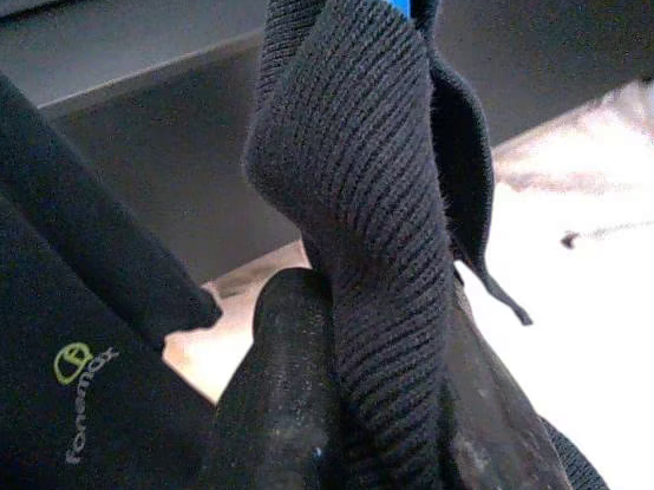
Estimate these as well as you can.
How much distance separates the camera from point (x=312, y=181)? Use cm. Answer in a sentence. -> The camera is separated from point (x=312, y=181) by 6.2 centimetres.
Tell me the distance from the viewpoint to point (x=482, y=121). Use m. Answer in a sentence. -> Point (x=482, y=121) has a depth from the camera of 0.082 metres.
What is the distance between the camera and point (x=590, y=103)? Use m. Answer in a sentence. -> Relative to the camera, point (x=590, y=103) sits at a depth of 0.912 metres.
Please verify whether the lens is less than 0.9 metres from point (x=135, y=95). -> yes
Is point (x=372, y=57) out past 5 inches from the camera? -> no
